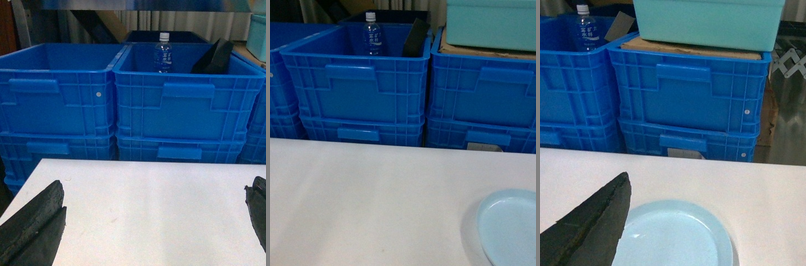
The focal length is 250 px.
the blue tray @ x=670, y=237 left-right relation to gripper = Left
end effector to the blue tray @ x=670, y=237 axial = 157 millimeters
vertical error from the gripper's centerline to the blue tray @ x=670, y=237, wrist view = Down by 253 millimeters
